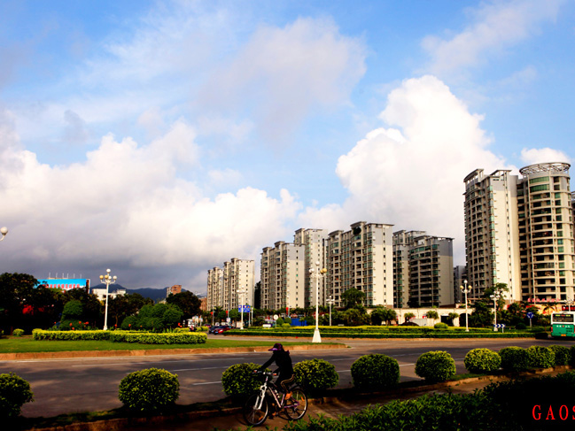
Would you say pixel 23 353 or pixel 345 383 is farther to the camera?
pixel 23 353

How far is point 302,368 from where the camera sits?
10905 millimetres

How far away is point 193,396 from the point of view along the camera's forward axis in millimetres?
11705

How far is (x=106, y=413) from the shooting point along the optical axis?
28.6ft

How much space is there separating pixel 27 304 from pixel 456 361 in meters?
43.9

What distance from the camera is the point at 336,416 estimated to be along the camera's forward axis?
954cm

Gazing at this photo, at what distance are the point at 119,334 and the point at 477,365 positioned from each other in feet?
71.6

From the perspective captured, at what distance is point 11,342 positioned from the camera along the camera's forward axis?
28821mm

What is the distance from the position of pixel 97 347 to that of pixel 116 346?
1.14 meters

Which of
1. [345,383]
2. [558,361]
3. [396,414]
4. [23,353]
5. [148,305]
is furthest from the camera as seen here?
[148,305]

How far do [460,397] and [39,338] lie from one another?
101ft

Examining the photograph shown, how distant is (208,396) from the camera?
11820 millimetres

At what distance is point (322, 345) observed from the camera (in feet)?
98.2

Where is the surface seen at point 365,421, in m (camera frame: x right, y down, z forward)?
(0.89, 2.37, 5.32)

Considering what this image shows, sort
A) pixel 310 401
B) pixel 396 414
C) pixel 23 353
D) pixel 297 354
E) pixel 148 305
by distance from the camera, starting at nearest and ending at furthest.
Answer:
pixel 396 414 < pixel 310 401 < pixel 23 353 < pixel 297 354 < pixel 148 305

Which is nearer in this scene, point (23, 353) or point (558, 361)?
point (558, 361)

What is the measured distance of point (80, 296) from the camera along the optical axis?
66.9 meters

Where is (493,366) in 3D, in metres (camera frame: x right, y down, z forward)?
(6.63, 4.88, 14.95)

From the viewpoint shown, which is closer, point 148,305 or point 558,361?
point 558,361

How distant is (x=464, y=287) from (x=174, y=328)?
113 feet

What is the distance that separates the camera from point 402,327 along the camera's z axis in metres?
53.3

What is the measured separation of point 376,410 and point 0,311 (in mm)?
46159

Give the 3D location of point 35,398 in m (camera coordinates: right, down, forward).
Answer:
(-5.88, 4.29, 10.91)
